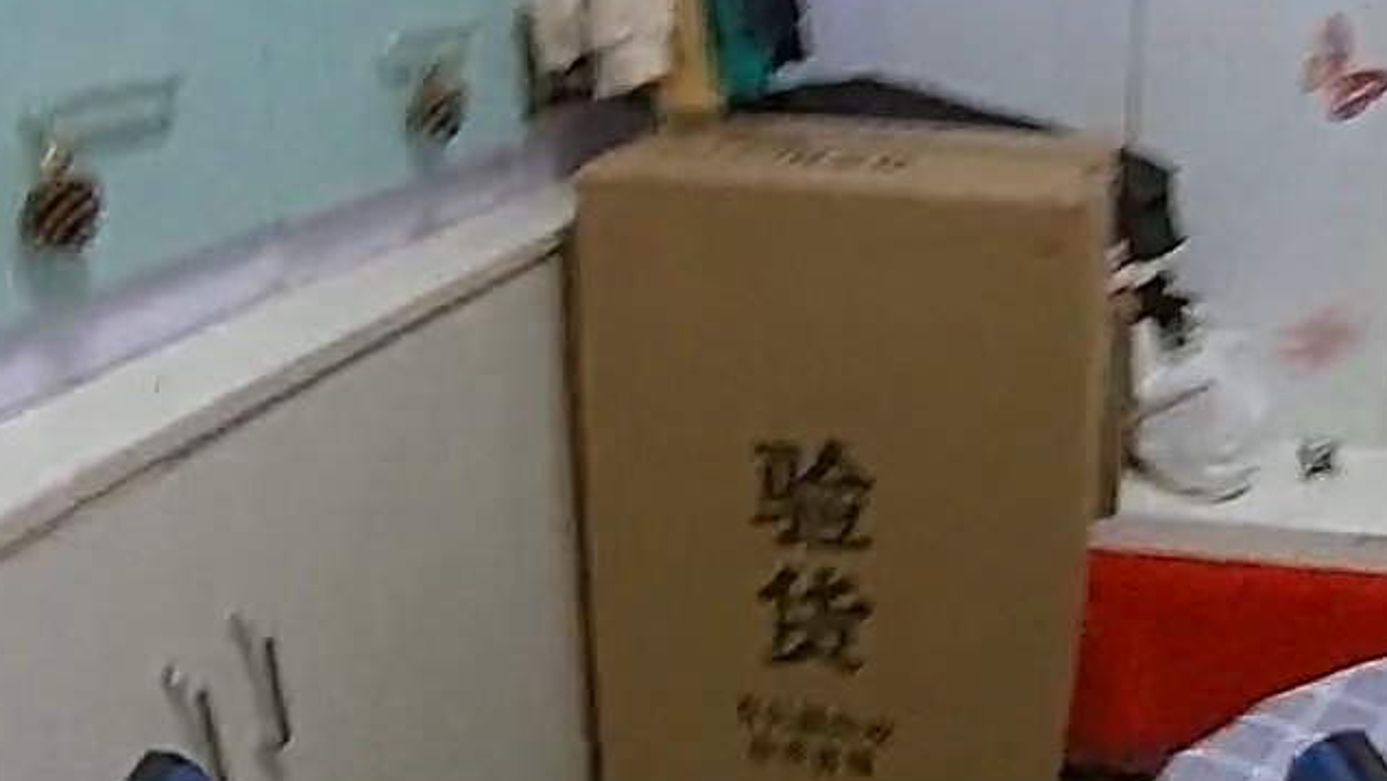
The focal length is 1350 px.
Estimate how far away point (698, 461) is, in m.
1.173
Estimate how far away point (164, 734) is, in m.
0.718
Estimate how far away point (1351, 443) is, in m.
1.690
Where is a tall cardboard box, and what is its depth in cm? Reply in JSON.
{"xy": [840, 339], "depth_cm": 109.4}
